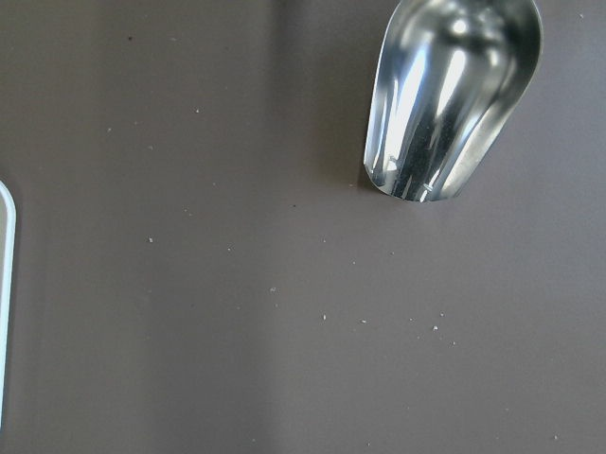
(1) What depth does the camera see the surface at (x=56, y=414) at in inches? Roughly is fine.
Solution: 13
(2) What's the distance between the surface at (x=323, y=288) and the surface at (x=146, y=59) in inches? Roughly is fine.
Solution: 8
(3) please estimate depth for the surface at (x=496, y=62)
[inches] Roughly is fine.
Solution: 11
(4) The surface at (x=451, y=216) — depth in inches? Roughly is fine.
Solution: 12
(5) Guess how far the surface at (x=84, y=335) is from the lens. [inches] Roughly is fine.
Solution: 13
